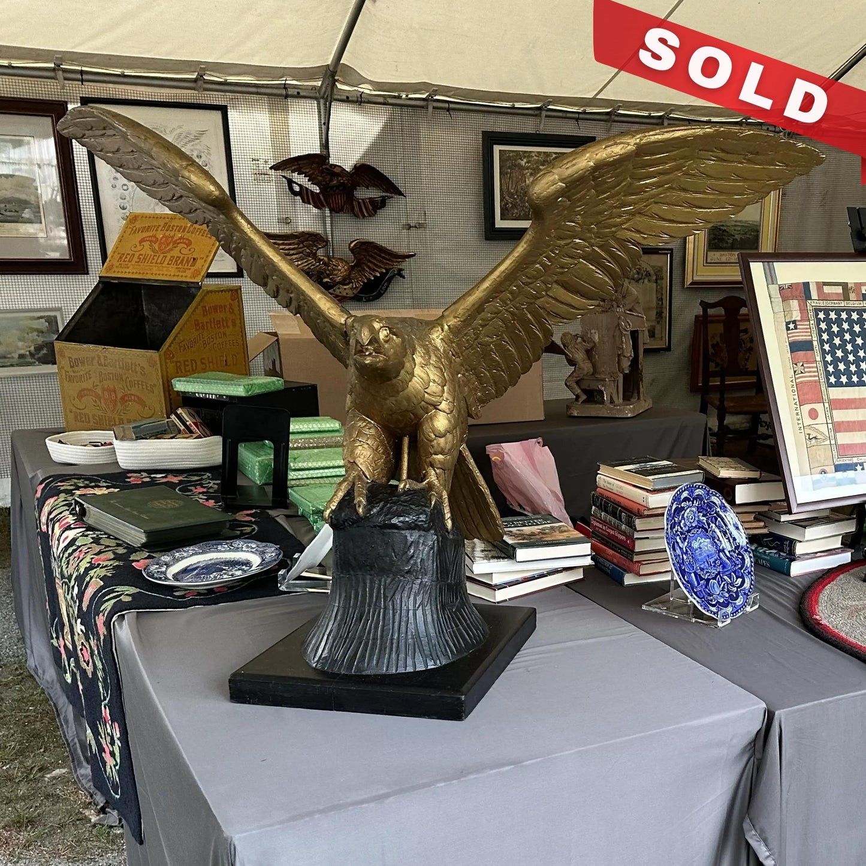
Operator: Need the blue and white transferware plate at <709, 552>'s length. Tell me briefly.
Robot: Around 21cm long.
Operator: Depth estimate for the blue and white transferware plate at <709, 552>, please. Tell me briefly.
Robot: 159cm, roughly.
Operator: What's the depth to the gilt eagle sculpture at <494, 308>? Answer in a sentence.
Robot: That's 152cm.
